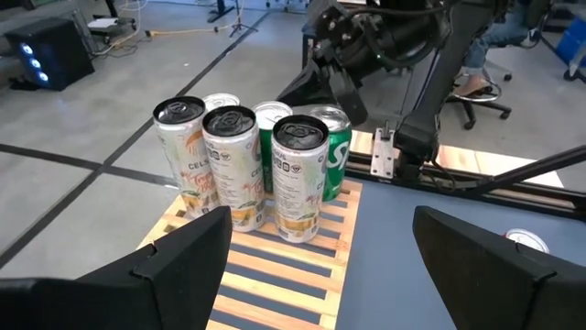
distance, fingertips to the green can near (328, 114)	10 inches
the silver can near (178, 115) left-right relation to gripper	left
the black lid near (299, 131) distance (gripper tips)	7 inches
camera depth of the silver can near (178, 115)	12 inches
